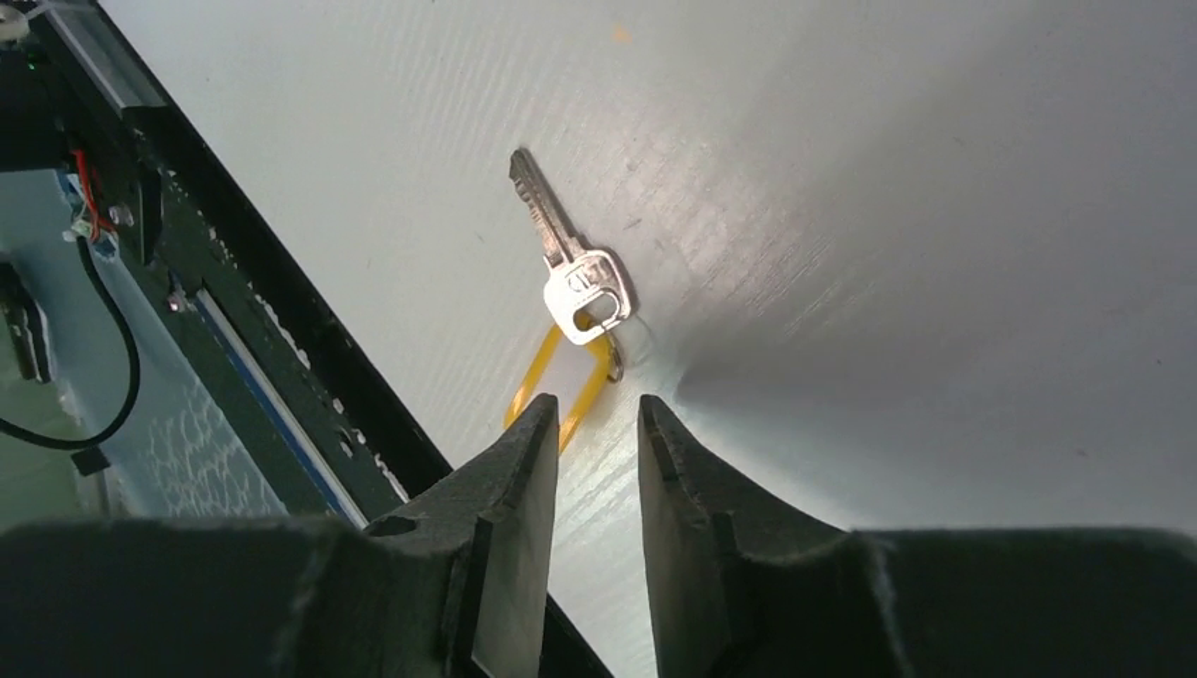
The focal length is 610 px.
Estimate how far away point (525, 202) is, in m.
0.163
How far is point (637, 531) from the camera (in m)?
0.178
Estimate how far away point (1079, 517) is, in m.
0.106
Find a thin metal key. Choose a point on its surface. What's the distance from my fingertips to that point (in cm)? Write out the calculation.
Where the fingertips would meet: pixel (596, 409), depth ≈ 14.9 cm
Thin metal key: pixel (583, 269), depth ≈ 15.6 cm
Forward = object depth - fingertip depth = 15.6 - 14.9 = 0.7 cm
Right of the fingertips ≈ -0.3 cm
Down from the fingertips ≈ -3.5 cm
Distance = √(forward² + right² + down²) = √(0.7² + (-0.3)² + (-3.5)²) = 3.6 cm
